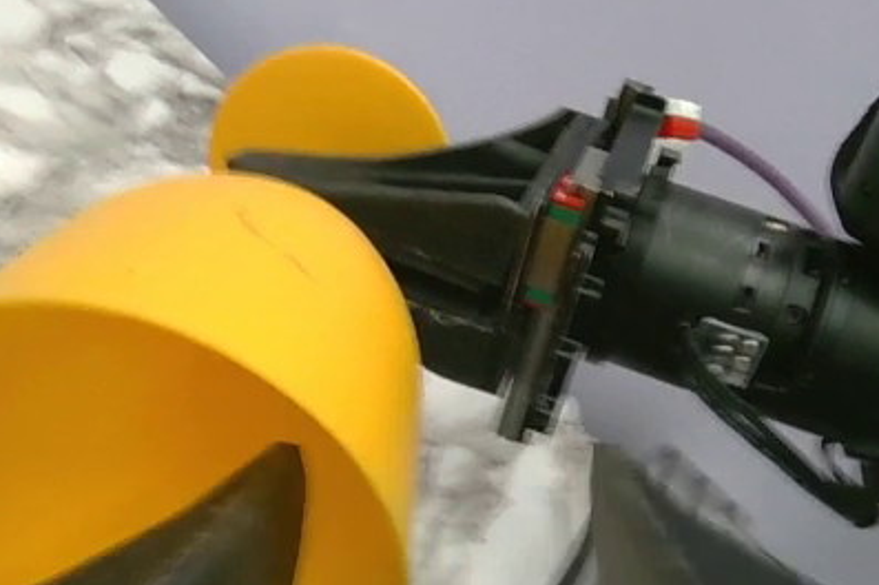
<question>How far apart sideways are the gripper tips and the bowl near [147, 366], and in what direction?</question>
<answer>Approximately 1.7 inches to the left.</answer>
